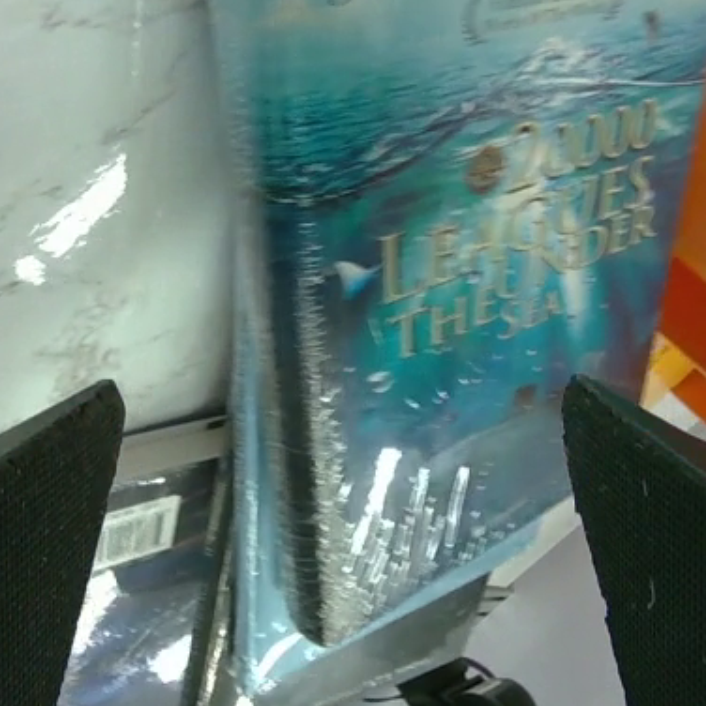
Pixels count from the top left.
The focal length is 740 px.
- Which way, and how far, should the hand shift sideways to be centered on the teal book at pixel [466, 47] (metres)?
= 0.030 right
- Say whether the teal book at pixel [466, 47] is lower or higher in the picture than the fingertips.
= higher
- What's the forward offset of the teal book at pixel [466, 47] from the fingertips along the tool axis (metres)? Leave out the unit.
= 0.071
